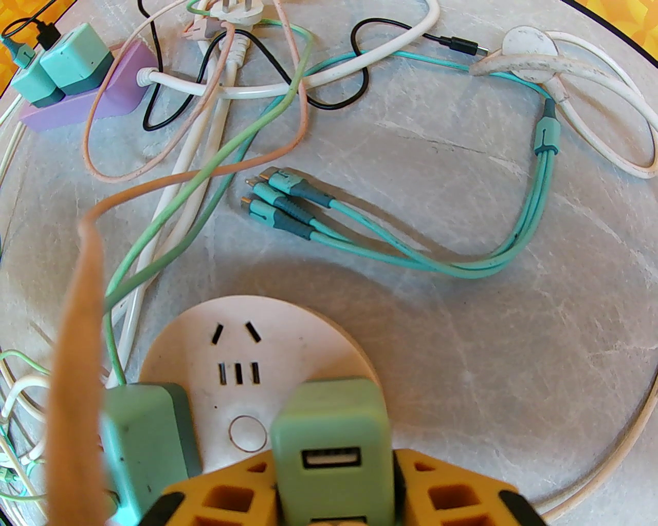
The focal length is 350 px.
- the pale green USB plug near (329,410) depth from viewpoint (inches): 2.8
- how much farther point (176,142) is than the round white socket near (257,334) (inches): 1.0
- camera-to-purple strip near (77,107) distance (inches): 6.3
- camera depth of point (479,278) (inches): 5.5
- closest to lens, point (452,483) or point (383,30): point (452,483)
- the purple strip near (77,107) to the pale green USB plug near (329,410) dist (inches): 9.8
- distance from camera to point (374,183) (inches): 5.9
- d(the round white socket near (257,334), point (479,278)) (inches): 3.7
